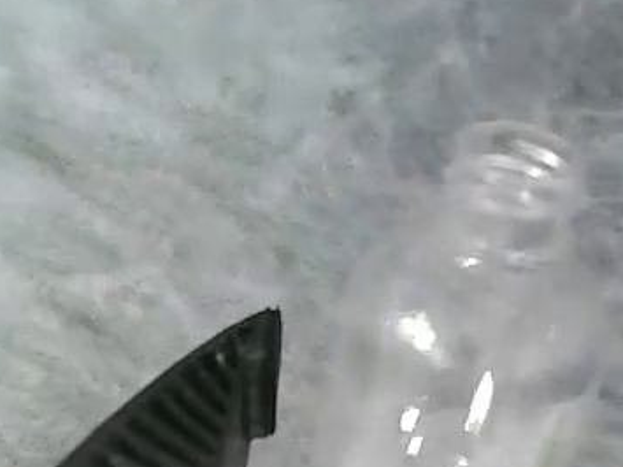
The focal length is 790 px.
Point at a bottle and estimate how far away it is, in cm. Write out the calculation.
Location: (471, 348)
Opposite edges: (338, 365), (589, 410)
Apparent span = √((589 − 338)² + (410 − 365)²) = 255 px
Physical span ≈ 5.0 cm
Distance from the camera = focal length × physical span / apparent span = 790 × 5.0 / 255 = 15.5 cm
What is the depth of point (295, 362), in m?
0.159
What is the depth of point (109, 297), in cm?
15.6
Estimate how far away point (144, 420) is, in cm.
10.4
